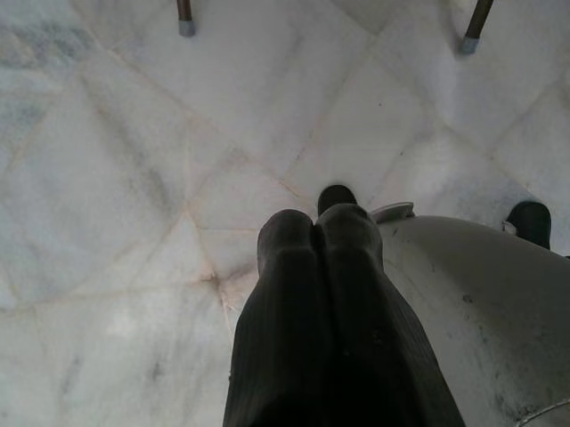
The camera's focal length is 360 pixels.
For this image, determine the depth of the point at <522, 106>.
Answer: Depth: 0.577 meters.
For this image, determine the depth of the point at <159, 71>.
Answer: Depth: 0.599 meters.
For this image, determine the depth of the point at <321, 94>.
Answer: Depth: 0.588 meters.
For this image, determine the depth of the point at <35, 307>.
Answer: Depth: 0.660 meters.
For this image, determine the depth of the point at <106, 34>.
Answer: Depth: 0.599 meters.
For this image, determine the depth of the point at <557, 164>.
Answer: Depth: 0.584 meters.
